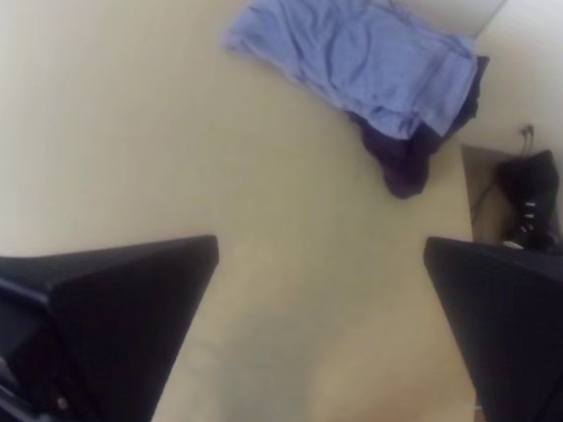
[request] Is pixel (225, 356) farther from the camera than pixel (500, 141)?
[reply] no
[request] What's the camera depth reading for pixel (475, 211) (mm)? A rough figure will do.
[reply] 1396mm or so.
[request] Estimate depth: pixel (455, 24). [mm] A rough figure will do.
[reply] That's 694mm.
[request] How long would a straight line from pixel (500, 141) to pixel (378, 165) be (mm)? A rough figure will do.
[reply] About 1233mm.
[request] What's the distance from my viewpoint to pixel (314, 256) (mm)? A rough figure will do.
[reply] About 345mm.
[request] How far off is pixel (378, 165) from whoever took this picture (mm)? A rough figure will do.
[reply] It's 383mm away.
